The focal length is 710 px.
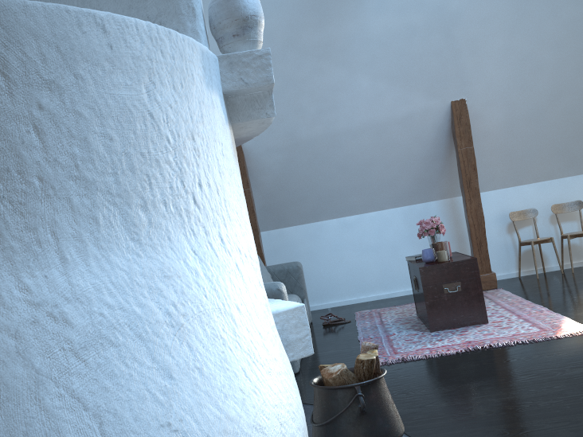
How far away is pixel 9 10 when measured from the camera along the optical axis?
1575 millimetres

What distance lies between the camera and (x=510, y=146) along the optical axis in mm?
7288

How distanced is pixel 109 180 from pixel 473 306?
4033 mm

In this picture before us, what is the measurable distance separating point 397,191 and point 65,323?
633 cm

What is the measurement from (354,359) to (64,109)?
348cm

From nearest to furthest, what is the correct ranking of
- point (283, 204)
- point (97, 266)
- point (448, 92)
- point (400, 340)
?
point (97, 266) < point (400, 340) < point (448, 92) < point (283, 204)

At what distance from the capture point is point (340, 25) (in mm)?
6309

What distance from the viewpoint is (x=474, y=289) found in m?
5.26

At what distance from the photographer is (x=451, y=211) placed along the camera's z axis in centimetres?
768

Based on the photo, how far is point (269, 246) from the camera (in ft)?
25.6

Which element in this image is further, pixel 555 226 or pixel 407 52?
pixel 555 226

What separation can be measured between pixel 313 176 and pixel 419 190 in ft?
3.79

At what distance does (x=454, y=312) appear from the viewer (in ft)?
17.3

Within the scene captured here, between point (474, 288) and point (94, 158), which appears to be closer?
point (94, 158)

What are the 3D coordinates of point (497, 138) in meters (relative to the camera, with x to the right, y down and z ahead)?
(2.06, -0.81, 7.22)

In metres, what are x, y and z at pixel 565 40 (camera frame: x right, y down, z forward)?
(2.48, -1.61, 6.57)

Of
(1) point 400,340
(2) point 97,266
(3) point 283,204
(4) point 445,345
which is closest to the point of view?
(2) point 97,266

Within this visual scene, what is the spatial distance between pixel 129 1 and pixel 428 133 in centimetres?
506

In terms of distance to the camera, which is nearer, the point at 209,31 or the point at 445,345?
the point at 445,345

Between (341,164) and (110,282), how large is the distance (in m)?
5.80

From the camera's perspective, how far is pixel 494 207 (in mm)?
7649

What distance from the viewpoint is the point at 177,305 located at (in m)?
1.71

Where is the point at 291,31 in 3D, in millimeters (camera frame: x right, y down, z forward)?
(-6, -1662, 6312)
